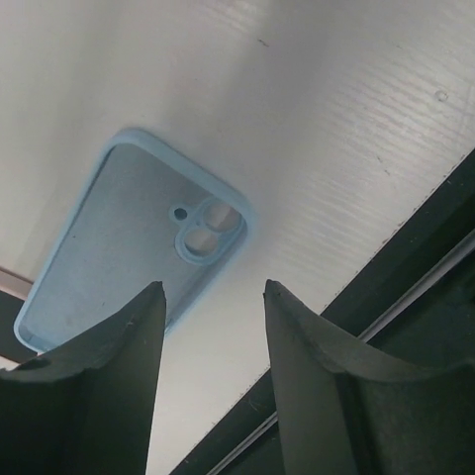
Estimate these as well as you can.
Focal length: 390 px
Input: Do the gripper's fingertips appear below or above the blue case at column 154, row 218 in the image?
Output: In the image, the gripper's fingertips are below the blue case at column 154, row 218.
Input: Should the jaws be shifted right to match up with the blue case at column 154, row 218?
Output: no
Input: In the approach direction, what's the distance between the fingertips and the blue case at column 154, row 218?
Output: Ignoring sideways offset, the blue case at column 154, row 218 is ahead of the fingertips along the gripper's axis by 4.9 centimetres.
